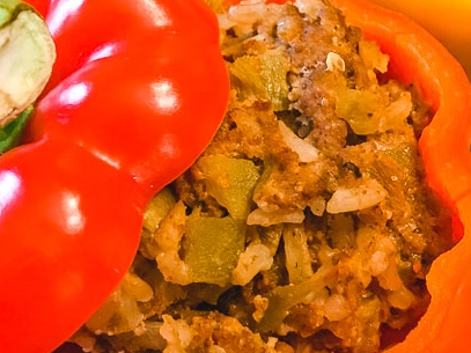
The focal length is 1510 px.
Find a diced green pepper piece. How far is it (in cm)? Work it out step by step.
Position in the image: (212, 248)
Opposite edges: (210, 284), (214, 215)
Size in the image = √((214 - 210)² + (284 - 215)²) = 69 px
True size ≈ 1.0 cm
Depth = focal length × true size / size in the image = 1510 × 1.0 / 69 = 21.9 cm
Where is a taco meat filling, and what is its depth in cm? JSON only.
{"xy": [272, 240], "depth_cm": 22.9}
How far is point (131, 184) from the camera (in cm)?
21.2
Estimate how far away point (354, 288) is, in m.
0.228
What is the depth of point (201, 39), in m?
0.222
